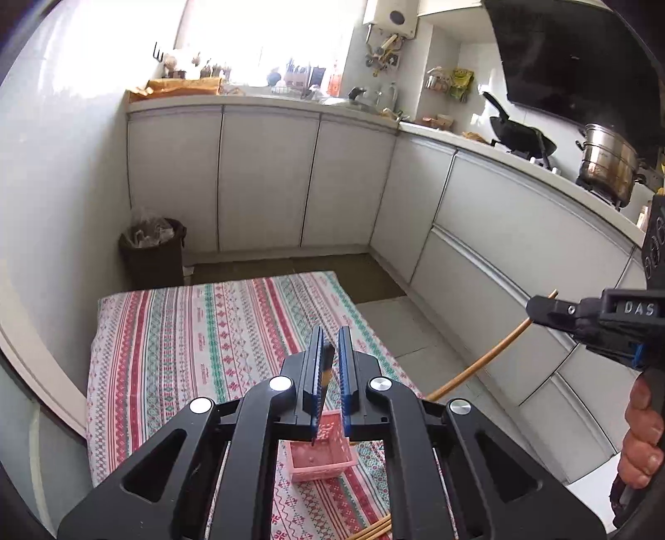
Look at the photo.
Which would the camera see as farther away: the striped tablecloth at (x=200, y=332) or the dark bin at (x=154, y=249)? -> dark bin
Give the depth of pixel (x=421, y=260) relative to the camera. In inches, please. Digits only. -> 42.3
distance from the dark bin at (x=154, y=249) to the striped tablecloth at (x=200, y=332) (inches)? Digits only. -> 18.5
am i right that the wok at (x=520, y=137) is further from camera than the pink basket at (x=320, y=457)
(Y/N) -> Y
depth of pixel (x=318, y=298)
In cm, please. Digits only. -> 60.8
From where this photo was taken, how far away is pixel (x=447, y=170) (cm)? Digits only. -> 87.5
